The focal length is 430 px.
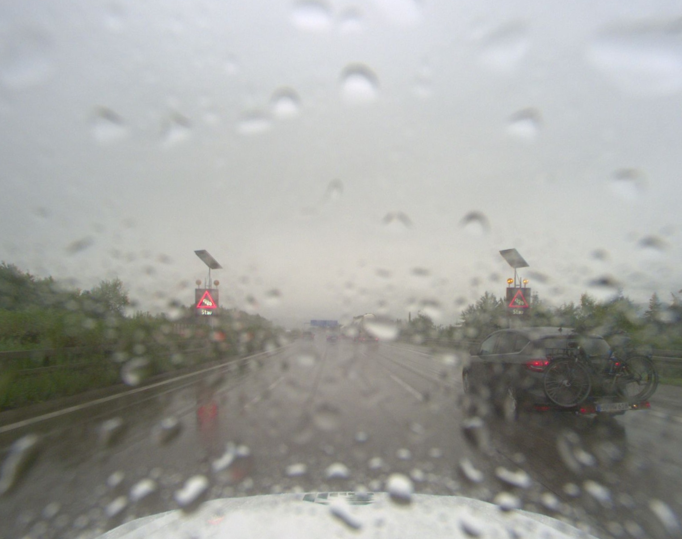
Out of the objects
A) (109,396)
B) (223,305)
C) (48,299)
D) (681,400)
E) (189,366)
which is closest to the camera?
(681,400)

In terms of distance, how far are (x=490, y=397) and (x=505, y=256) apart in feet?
67.5

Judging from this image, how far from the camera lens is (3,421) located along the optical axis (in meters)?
7.78

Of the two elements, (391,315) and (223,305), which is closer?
(223,305)

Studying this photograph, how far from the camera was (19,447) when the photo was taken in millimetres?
8383

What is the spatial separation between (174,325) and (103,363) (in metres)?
11.6

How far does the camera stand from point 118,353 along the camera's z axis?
1366 centimetres

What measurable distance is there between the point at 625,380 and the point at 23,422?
9616 millimetres

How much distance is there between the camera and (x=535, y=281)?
26004 mm

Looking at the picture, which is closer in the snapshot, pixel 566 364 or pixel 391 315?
pixel 566 364

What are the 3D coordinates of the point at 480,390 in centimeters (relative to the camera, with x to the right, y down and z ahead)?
(290, 253, 888)

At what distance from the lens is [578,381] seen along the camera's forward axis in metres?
5.89

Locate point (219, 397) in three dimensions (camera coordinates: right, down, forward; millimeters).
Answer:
(-7581, 7909, 26047)

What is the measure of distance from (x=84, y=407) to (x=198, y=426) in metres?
18.3

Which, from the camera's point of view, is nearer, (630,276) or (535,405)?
(630,276)

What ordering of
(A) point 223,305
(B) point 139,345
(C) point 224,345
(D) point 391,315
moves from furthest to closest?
(D) point 391,315
(A) point 223,305
(C) point 224,345
(B) point 139,345

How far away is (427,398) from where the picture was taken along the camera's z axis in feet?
31.0

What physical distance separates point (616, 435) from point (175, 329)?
69.3ft

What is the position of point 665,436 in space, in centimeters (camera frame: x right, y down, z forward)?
(409, 209, 531)

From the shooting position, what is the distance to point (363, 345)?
5199cm

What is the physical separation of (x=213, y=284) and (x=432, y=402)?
2074 centimetres

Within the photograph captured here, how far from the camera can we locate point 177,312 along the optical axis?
26.1 m

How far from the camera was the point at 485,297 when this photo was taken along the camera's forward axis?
46064 millimetres
